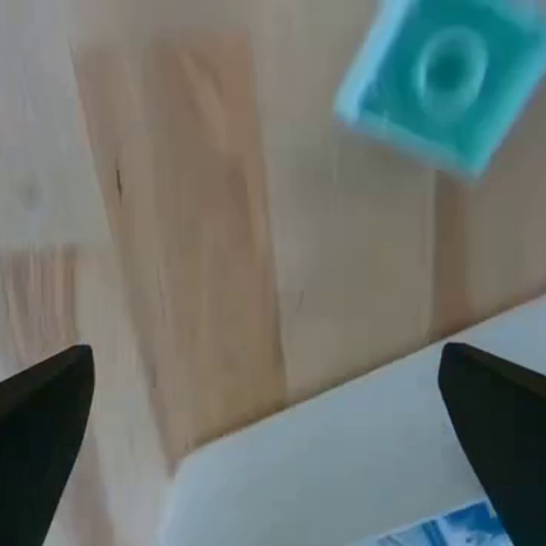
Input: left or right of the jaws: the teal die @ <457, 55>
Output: right
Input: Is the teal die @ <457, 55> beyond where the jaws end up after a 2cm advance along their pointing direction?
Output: no
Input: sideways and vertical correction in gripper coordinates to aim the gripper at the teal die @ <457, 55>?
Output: 3.5cm right, then 6.4cm up
